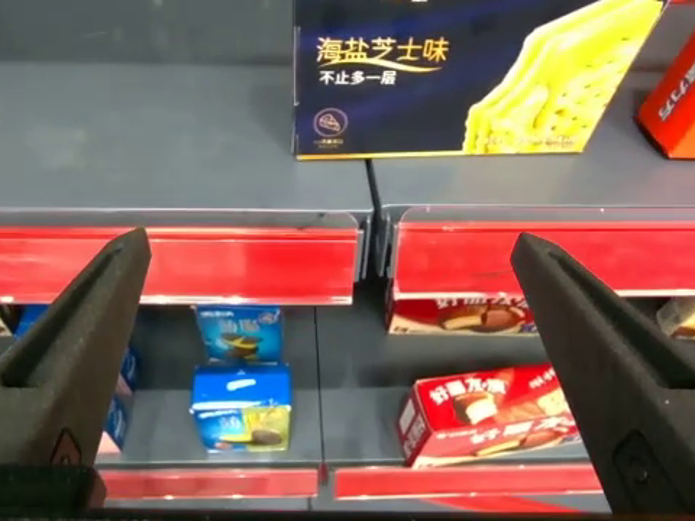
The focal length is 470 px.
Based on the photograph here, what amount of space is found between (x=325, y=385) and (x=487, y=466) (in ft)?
0.669

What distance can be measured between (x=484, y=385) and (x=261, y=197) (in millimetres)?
367

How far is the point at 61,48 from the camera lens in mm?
302

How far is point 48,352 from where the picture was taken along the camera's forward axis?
0.250ft

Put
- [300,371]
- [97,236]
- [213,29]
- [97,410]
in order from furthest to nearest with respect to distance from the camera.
[300,371]
[213,29]
[97,236]
[97,410]

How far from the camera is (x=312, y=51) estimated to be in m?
0.207

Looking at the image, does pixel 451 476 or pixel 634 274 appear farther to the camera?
pixel 451 476

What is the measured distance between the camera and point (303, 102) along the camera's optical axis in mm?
224

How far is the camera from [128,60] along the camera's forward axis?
29.9 cm

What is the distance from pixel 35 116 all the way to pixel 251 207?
0.498 ft

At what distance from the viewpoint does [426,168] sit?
0.823 ft

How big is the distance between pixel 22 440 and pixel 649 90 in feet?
1.207

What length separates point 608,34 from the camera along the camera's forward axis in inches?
8.69

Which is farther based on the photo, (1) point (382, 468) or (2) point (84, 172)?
(1) point (382, 468)

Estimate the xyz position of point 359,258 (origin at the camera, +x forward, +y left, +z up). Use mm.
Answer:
(229, -5, 1)

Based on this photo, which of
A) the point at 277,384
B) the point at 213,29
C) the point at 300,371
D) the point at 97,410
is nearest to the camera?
the point at 97,410

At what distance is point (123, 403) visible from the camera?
20.52 inches

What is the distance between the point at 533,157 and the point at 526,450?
41.1 centimetres

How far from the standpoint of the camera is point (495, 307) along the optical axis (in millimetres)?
619

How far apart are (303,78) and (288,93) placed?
73 millimetres

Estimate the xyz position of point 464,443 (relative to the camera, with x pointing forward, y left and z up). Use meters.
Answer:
(0.501, -0.119, -0.189)

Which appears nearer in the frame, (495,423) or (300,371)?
(495,423)

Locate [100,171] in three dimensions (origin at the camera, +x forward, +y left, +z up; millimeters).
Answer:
(232, 128, 46)
